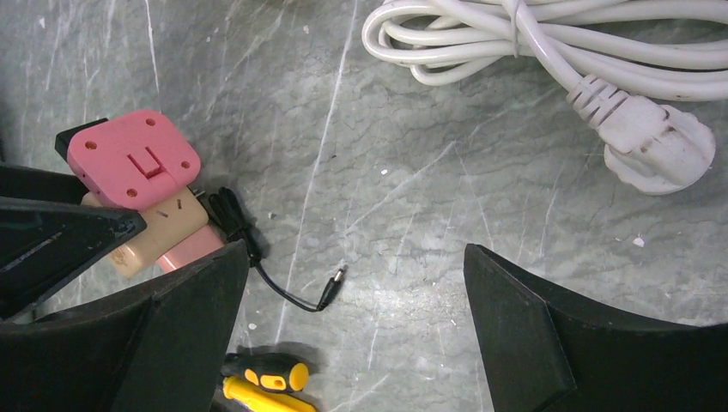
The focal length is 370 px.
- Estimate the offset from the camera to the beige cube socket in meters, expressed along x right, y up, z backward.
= (-0.136, -0.010, -0.257)
